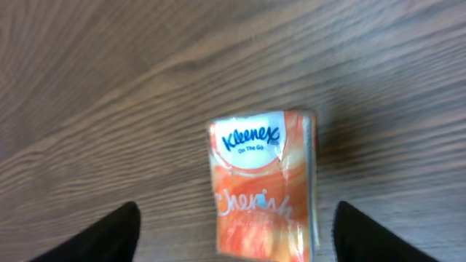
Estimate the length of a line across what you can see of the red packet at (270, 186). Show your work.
Actual size ≈ 5.0 cm
Edges: (212, 188), (314, 185)
Apparent size = √((314 - 212)² + (188 - 185)²) = 102 px
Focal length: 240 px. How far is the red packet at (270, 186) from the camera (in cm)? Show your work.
Depth = focal length × actual size / apparent size = 240 × 5.0 / 102 = 11.8 cm
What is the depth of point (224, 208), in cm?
11.9
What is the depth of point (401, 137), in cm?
10.9
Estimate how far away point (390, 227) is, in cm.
11.5
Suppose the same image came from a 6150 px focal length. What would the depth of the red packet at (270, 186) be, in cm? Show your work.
Depth = focal length × actual size / apparent size = 6150 × 5.0 / 102 = 301.5 cm
